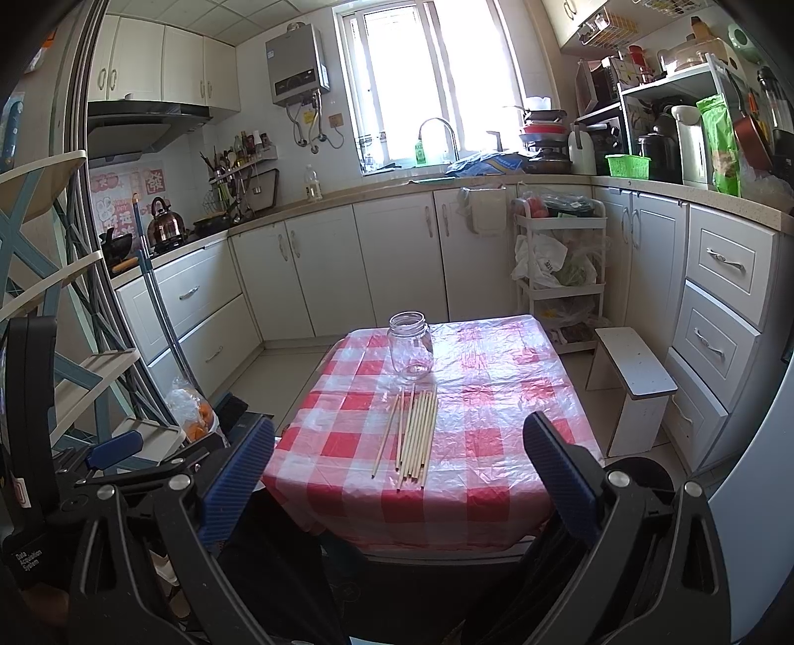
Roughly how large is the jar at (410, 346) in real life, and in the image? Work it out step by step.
Actual size ≈ 13.4 cm
Edge pixels: (406, 312), (415, 379)
Apparent size = √((415 - 406)² + (379 - 312)²) = 68 px
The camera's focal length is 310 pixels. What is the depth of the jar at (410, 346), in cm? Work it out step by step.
Depth = focal length × actual size / apparent size = 310 × 13.4 / 68 = 61.1 cm
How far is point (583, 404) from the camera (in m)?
0.968
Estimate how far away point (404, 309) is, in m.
1.523
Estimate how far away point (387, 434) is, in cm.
47.3
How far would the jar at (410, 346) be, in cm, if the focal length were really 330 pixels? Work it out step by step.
Depth = focal length × actual size / apparent size = 330 × 13.4 / 68 = 65.0 cm
